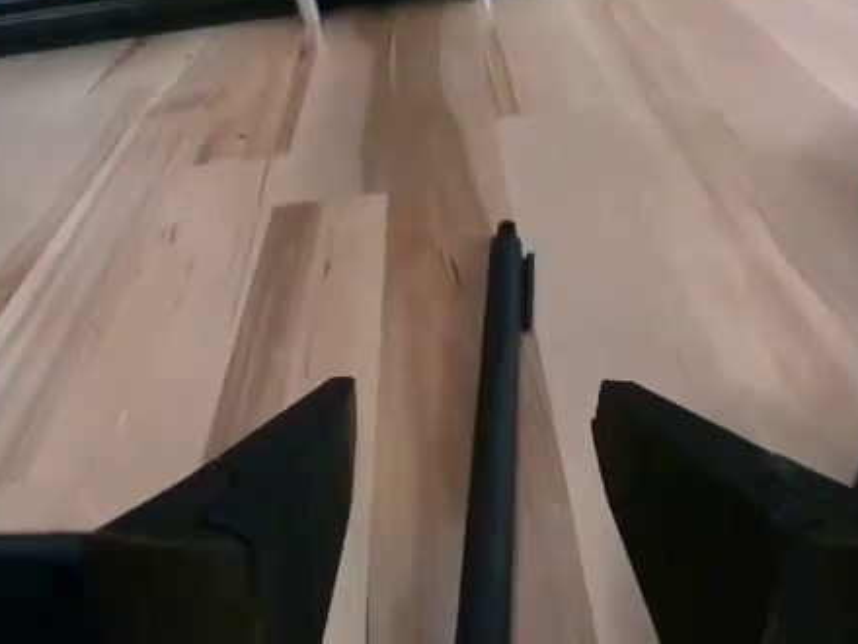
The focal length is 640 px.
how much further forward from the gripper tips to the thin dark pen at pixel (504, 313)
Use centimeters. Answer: ~6.7 centimeters
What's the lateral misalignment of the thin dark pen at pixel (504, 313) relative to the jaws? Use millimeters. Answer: 11 millimeters to the right
